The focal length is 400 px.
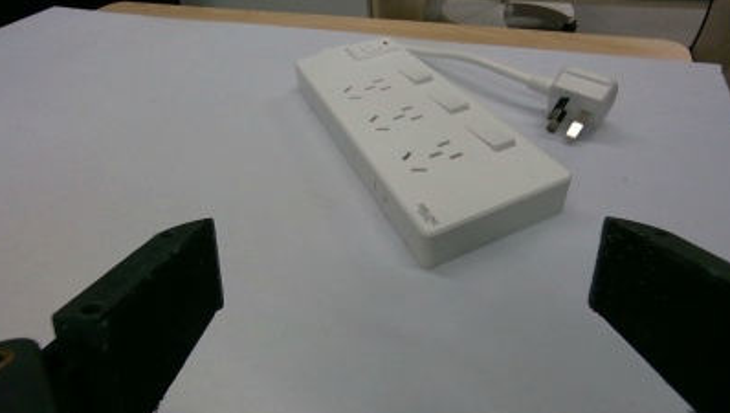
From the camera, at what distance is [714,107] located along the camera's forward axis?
26.7 centimetres

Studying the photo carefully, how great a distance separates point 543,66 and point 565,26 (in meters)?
1.76

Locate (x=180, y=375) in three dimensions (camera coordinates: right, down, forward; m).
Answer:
(-0.077, 0.070, 0.166)

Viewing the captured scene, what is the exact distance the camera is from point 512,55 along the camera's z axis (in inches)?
13.67

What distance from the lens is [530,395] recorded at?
0.15 metres

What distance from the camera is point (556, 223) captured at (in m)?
0.21

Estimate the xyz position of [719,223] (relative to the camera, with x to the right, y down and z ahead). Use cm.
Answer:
(17.9, 0.8, 19.9)

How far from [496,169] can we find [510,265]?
0.162 ft

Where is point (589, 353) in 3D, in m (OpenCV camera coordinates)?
(0.090, 0.059, 0.158)

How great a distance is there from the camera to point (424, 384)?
0.16 meters

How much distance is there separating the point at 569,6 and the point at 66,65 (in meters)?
2.01

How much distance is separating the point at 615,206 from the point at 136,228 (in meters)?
0.27

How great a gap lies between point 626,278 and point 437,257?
0.11 meters

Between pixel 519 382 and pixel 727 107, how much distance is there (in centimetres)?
25.5

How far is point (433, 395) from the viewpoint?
15.3 cm

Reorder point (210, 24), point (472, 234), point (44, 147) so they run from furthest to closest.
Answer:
point (210, 24), point (44, 147), point (472, 234)

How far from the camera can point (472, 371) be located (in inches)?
6.21

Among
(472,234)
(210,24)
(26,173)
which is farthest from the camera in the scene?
(210,24)

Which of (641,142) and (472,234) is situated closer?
(472,234)

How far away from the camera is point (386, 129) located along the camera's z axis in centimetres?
24.0

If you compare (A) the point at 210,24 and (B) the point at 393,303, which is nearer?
(B) the point at 393,303

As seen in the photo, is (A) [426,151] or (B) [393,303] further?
(A) [426,151]

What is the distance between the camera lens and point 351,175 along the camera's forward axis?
0.824 ft
